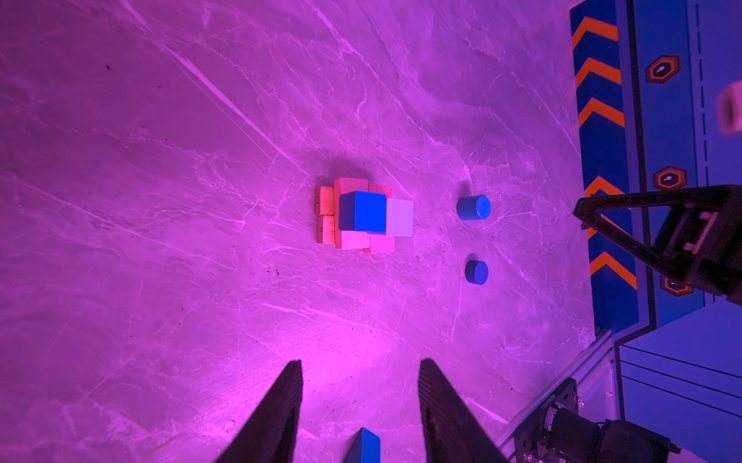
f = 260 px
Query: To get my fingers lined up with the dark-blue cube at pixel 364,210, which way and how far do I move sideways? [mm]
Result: For the dark-blue cube at pixel 364,210: 4 millimetres right.
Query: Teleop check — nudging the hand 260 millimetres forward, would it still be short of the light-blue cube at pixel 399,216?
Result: No
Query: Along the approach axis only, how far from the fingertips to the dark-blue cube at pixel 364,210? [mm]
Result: I'd say 128 millimetres.
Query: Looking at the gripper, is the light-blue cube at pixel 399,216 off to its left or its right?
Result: Pretty sure it's right.
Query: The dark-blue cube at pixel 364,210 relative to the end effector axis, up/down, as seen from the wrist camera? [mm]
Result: Jog 6 millimetres up.
